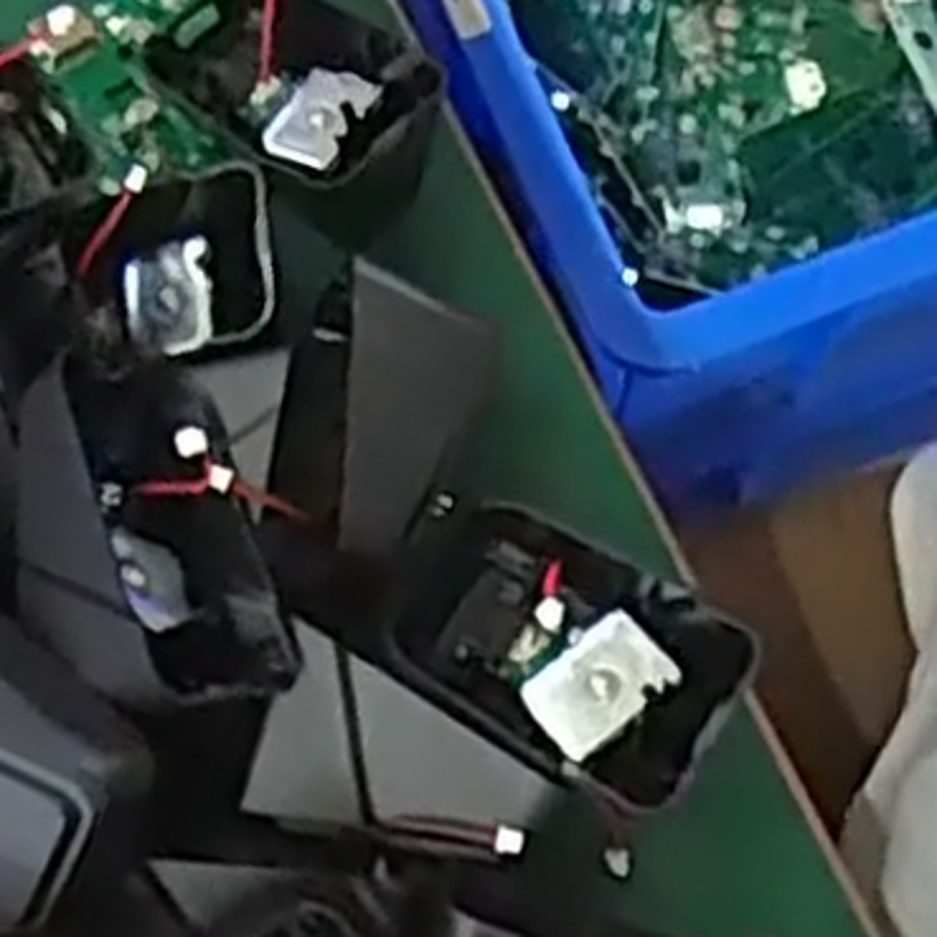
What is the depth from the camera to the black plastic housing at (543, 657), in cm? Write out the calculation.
Edge pixels: (394, 569), (719, 728)
Real size across the view ≈ 7.4 cm
Size in pixels = √((719 − 394)² + (728 − 569)²) = 362 px
Focal length ≈ 1840 px
Distance = focal length × real size ÷ size in pixels = 1840 × 7.4 ÷ 362 = 37.6 cm
